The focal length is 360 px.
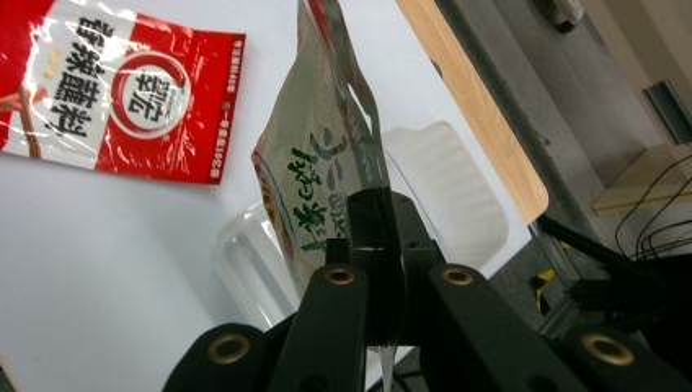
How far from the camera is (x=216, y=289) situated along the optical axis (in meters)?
0.303

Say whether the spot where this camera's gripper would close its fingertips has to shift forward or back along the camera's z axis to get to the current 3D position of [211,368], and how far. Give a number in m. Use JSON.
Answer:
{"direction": "back", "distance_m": 0.062}

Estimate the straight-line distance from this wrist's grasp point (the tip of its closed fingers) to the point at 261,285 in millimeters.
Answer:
234

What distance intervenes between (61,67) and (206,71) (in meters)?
0.112

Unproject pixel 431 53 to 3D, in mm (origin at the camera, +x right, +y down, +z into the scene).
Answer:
(119, -197, 488)

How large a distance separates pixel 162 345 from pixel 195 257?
0.236ft

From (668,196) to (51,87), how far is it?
1618 mm

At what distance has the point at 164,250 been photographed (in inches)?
11.62

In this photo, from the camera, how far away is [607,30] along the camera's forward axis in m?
1.140

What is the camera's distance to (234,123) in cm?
34.2

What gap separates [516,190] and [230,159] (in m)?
0.380

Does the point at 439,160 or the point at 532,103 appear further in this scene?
the point at 532,103

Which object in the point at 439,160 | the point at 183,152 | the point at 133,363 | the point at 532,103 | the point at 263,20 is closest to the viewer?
the point at 133,363

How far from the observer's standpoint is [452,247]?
1.268ft

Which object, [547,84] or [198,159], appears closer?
[198,159]

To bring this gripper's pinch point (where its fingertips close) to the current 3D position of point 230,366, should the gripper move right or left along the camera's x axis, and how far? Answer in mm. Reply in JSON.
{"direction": "left", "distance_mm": 25}

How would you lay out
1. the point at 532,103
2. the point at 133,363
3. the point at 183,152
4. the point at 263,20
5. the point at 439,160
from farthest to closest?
the point at 532,103 > the point at 263,20 > the point at 439,160 > the point at 183,152 > the point at 133,363

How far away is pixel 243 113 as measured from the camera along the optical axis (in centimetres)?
34.8

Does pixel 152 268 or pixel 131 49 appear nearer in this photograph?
pixel 152 268

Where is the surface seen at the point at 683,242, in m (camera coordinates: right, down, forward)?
(1.323, 0.184, 1.381)

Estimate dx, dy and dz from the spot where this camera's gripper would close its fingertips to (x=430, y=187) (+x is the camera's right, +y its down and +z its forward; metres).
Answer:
(0.082, -0.016, 0.270)

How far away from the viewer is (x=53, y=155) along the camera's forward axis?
0.275m

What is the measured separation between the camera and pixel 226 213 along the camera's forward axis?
1.052 ft

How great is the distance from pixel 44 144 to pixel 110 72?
80 mm

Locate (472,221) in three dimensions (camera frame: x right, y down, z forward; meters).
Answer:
(0.128, 0.026, 0.356)

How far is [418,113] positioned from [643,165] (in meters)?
1.612

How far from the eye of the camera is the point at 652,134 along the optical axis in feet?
5.602
